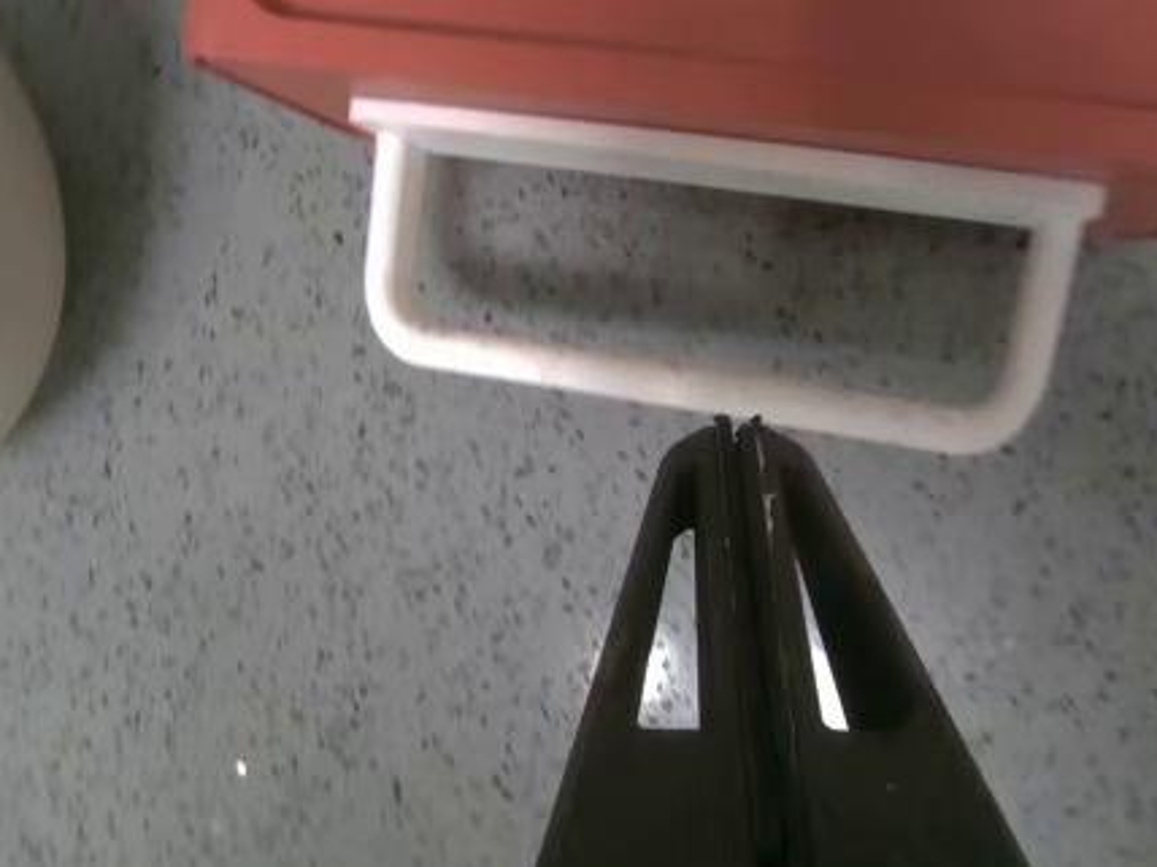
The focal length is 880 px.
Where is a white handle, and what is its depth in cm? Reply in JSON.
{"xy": [1044, 203], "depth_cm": 16.0}
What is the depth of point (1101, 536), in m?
0.22
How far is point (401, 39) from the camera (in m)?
0.15
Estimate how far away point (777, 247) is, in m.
0.22
